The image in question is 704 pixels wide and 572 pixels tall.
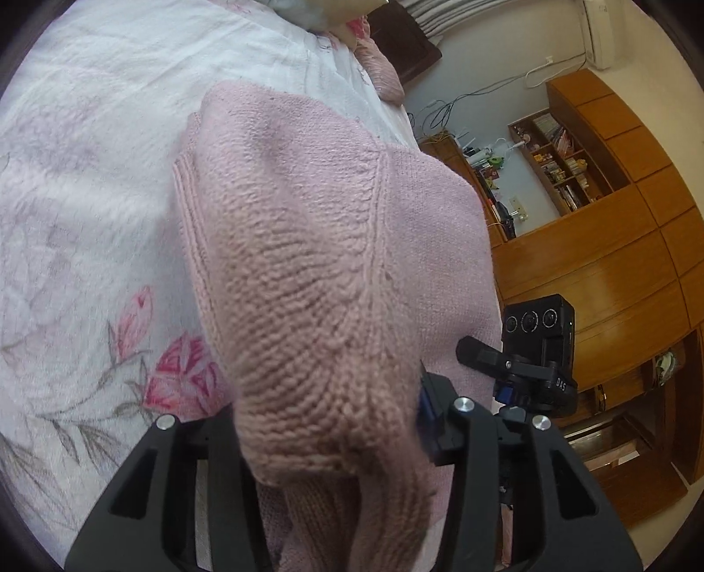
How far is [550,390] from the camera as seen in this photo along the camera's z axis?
0.149m

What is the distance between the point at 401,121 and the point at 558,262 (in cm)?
135.6

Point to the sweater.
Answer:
(316,265)

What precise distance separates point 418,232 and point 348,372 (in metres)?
0.102

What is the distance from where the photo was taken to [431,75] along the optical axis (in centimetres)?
153.6

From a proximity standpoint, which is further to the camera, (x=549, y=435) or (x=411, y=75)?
(x=411, y=75)

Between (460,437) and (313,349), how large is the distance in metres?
0.053

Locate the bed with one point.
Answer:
(89, 177)

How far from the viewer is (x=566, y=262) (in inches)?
53.91

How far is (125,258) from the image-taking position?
2.40 inches

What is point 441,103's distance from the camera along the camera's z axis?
1808 millimetres

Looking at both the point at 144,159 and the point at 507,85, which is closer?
the point at 144,159

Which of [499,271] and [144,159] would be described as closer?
[144,159]

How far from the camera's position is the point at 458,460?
62mm

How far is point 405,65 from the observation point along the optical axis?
1.333 meters

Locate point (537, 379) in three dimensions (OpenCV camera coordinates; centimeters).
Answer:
(13.0, 6.4, 15.0)

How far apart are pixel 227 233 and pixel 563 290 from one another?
1.904 m

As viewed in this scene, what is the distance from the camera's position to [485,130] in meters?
2.111

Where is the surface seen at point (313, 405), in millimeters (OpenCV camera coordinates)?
(-10, 28, 61)
